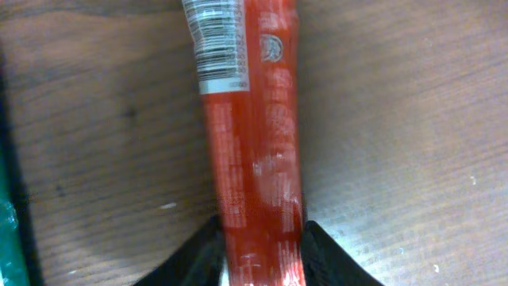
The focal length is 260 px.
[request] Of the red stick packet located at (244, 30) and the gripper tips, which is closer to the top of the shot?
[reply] The red stick packet located at (244, 30) is nearer the top of the shot than the gripper tips.
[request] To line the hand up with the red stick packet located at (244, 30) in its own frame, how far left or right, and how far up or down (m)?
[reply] It's 0.002 metres left and 0.069 metres up in the gripper's frame.
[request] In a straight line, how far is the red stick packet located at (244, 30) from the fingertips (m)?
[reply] Something like 0.069 metres.
